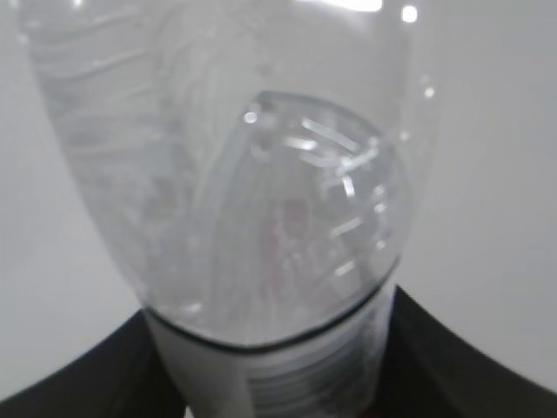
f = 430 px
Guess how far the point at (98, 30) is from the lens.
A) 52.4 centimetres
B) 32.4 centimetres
B
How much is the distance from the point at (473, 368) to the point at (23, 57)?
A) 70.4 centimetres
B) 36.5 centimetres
B
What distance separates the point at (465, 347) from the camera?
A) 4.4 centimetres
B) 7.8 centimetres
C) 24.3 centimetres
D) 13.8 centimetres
B
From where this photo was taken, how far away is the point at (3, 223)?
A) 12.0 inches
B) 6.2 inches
A
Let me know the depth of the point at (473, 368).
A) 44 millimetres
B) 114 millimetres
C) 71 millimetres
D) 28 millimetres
C
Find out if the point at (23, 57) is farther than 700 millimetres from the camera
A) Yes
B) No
B
